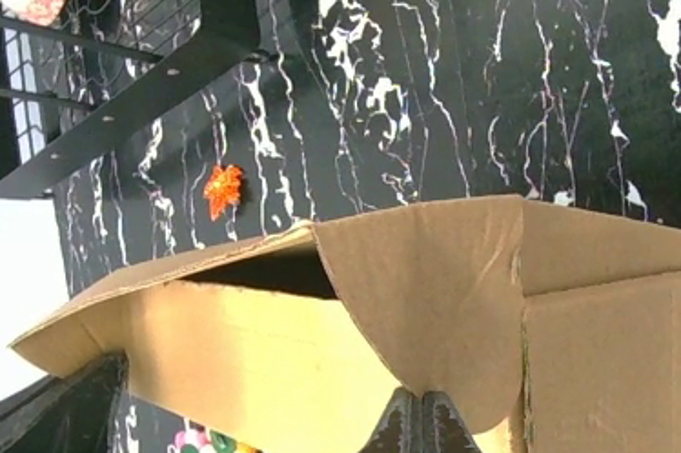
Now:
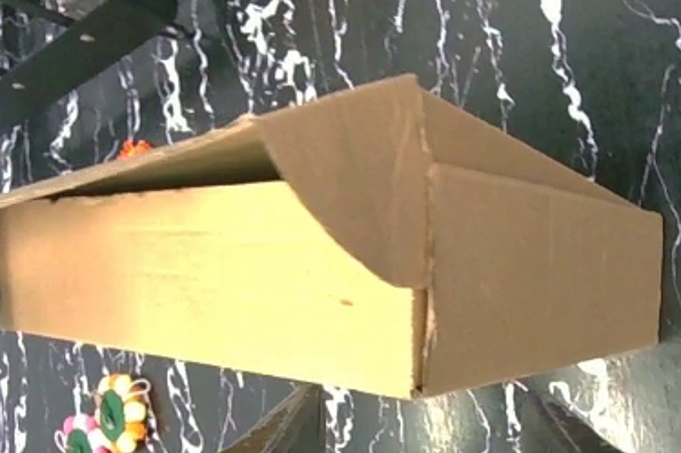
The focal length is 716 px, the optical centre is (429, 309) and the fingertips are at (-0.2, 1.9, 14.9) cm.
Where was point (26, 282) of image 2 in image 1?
[150, 357]
